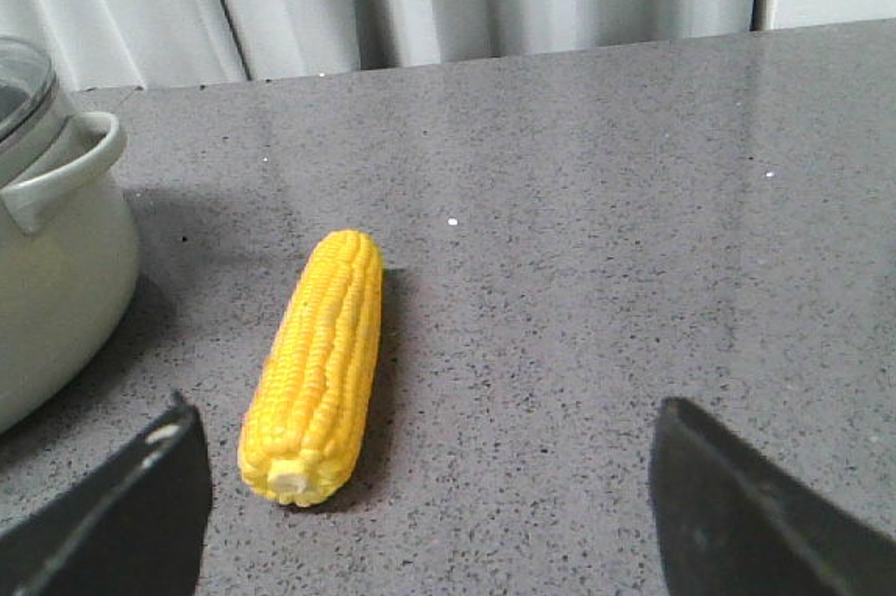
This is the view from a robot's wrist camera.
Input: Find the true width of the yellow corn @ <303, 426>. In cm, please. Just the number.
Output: 4.6
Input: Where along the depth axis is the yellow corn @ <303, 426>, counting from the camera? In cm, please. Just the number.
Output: 29.7
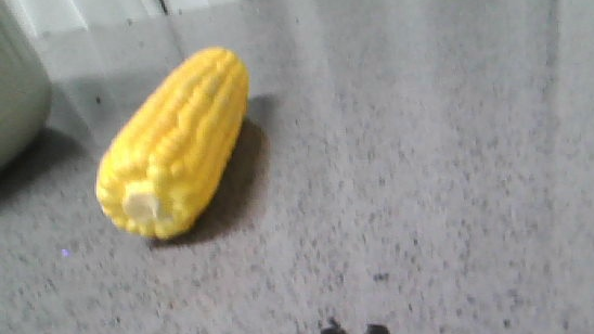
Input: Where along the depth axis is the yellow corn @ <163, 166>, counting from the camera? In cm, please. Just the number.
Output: 22.1
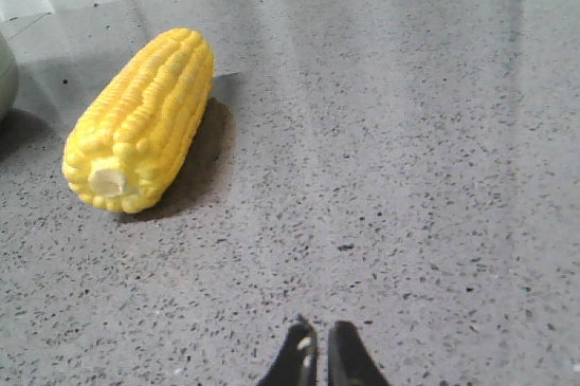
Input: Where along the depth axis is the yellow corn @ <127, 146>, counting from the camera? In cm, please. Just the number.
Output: 21.7
